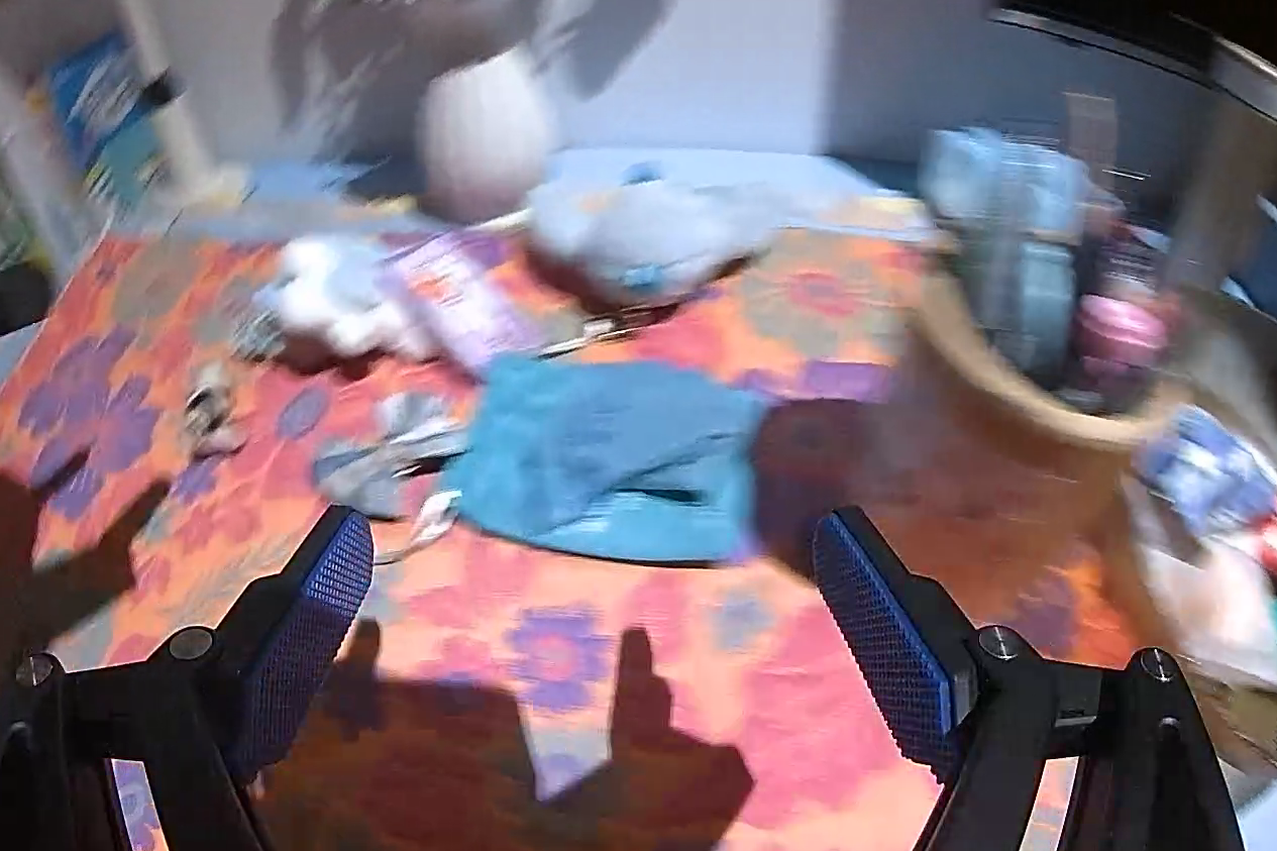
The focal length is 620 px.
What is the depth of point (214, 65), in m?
0.508
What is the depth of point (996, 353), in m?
0.142
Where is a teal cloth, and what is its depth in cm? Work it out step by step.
Location: (612, 459)
Edges: (468, 440), (751, 475)
Size in the image = √((751 − 468)² + (475 − 440)²) = 285 px
Real size ≈ 12.0 cm
Distance from the camera = focal length × real size / size in the image = 620 × 12.0 / 285 = 26.1 cm
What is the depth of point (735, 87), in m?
0.458
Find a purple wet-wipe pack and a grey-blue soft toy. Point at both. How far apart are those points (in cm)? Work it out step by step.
Purple wet-wipe pack: pixel (438, 278), depth ≈ 30.6 cm
Grey-blue soft toy: pixel (645, 241), depth ≈ 30.0 cm
Difference in the image plane ≈ 10.4 cm
Depth difference = 30.6 − 30.0 = 0.6 cm
Straight-line distance = √(difference in the image plane² + depth difference²) = √(10.4² + 0.6²) = 10.4 cm
